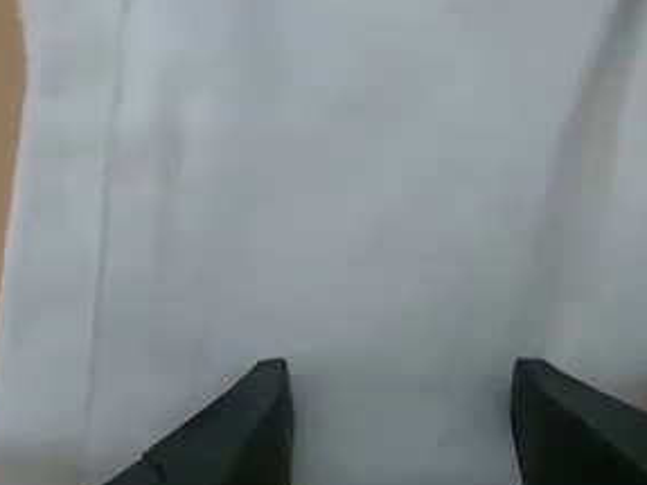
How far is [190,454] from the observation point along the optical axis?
0.074m

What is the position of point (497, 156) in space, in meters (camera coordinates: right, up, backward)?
(0.027, 0.013, -0.115)

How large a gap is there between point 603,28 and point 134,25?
7.8 centimetres

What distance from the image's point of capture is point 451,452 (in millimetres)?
102

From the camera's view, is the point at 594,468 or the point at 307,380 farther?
the point at 307,380

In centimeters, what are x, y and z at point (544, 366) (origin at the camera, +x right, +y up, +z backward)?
(3.1, -1.7, -10.1)

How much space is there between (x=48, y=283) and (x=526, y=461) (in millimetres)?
74

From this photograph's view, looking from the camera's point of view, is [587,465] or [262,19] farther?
[262,19]

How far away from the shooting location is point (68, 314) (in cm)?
10.8

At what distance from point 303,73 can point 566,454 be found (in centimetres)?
7.1

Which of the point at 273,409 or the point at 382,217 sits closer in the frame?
the point at 273,409

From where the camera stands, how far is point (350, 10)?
12.4 centimetres

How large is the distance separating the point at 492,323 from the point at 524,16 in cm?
5.2

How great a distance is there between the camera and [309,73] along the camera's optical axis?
12.1 centimetres

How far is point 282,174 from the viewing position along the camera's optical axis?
0.115m

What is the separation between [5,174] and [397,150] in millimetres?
61

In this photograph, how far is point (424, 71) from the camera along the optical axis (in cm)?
12.0

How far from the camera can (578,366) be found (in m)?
0.105

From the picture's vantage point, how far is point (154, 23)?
123mm

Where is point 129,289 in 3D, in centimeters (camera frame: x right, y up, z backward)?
(-2.9, -0.7, -10.9)

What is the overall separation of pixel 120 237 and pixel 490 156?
0.058 meters
